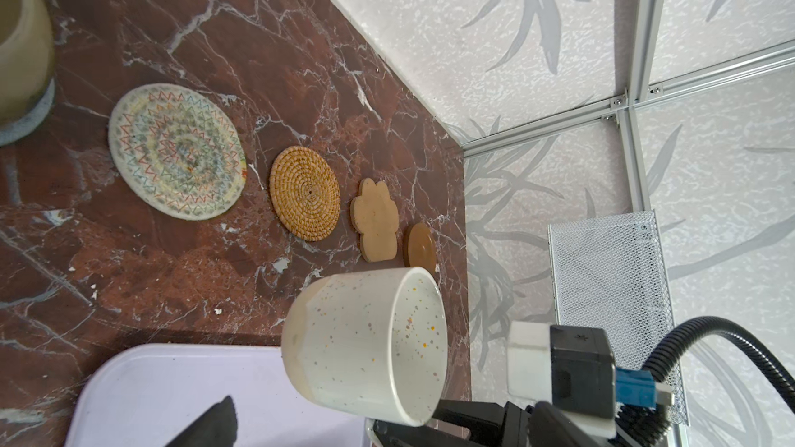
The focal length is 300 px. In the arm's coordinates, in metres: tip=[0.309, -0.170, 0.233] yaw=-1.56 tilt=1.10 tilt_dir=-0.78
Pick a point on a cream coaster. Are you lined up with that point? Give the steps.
Cream coaster: pixel (176, 152)
Spot straight below the gripper: (129, 363)
Offset right in the picture: about 0.009 m
Offset up in the picture: about 0.155 m
Picture right, in the arm's axes = (cos(yaw), sin(yaw)) = (cos(-1.56), sin(-1.56)) = (0.011, -1.000)
Picture up, in the arm's axes = (-sin(yaw), cos(yaw)) = (1.000, 0.011)
Move = offset right * picture right + offset up * picture up = 0.009 * (0.011, -1.000) + 0.155 * (1.000, 0.011) = (0.155, -0.007) m
Goal = tip + move = (0.309, -0.170) + (0.155, -0.007) = (0.464, -0.177) m
Length of the move = sqrt(0.155^2 + (-0.007)^2) = 0.155 m
Lined up (within 0.02 m)? 0.155 >= 0.02, so no
